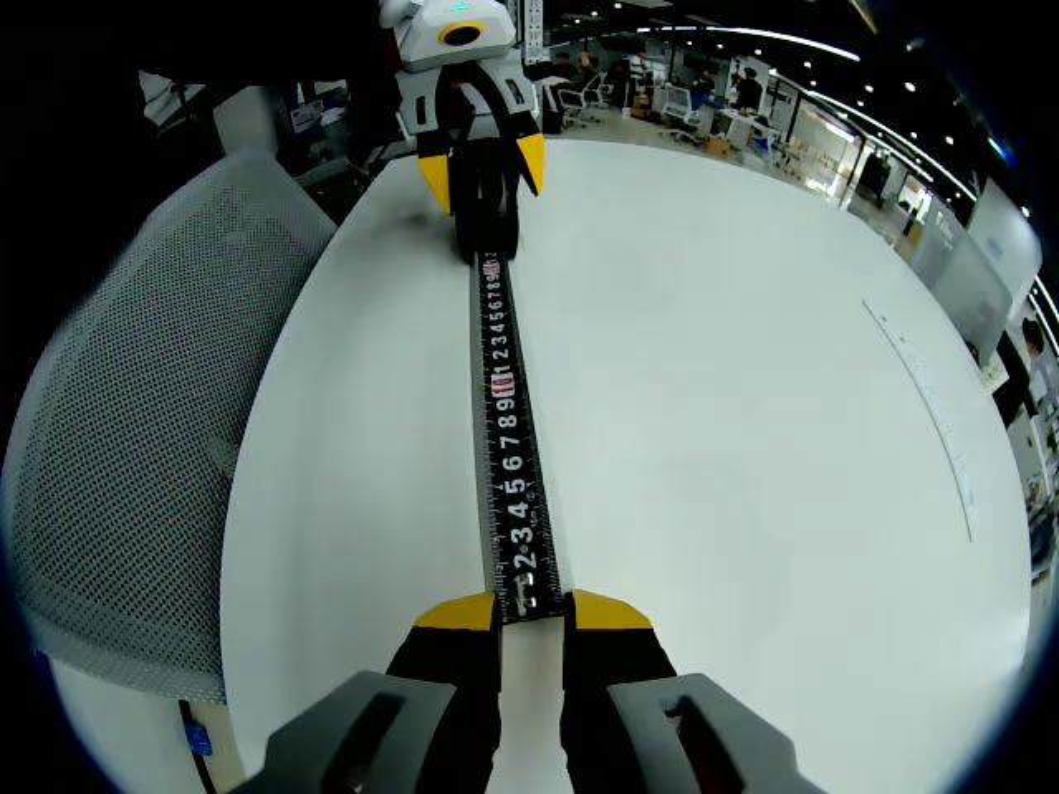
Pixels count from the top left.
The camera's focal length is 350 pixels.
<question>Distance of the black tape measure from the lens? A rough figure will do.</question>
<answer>Approx. 13 cm</answer>
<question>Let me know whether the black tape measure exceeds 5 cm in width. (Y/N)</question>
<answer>N</answer>
